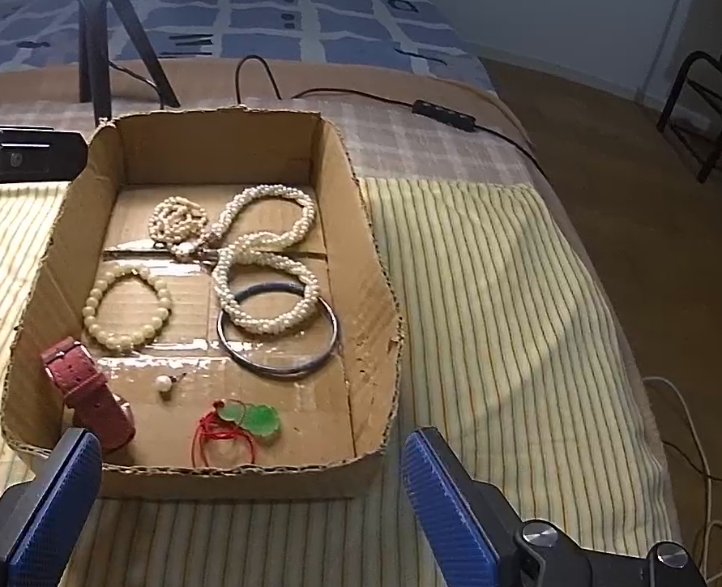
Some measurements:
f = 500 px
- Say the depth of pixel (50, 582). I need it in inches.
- approximately 2.6 inches
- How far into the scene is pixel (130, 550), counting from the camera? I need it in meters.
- approximately 0.194 meters
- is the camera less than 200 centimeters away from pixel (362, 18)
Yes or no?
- yes
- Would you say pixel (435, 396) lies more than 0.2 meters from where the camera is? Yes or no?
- yes
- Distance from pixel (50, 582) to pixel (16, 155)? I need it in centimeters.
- approximately 12.2 centimeters
